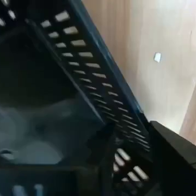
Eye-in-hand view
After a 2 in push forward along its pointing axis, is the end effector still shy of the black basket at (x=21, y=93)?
no
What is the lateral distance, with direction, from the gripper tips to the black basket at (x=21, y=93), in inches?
left: 3.2 in
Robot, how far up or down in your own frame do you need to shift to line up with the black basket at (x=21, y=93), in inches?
up: 0.5 in
